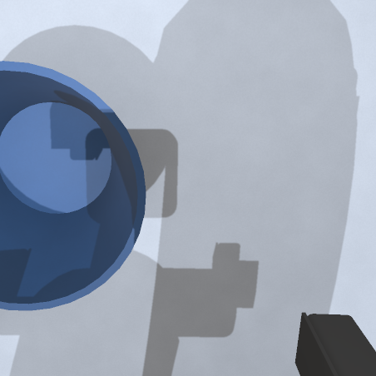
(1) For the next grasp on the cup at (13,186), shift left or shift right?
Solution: left
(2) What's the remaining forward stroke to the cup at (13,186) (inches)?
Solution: 4.8
